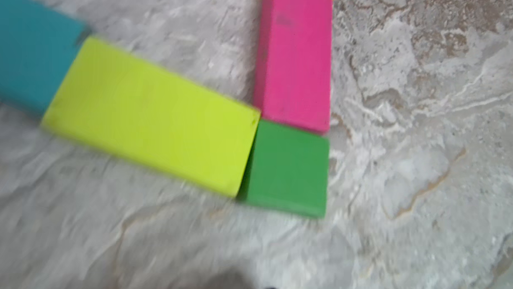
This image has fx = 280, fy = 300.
Operator: Can you estimate how wide the small matte green cube actually is? Report lengths in cm.
Robot: approximately 3.0 centimeters
Operator: How far away from the viewer does the small matte green cube sit? Report lengths in cm.
Robot: approximately 9.7 centimeters
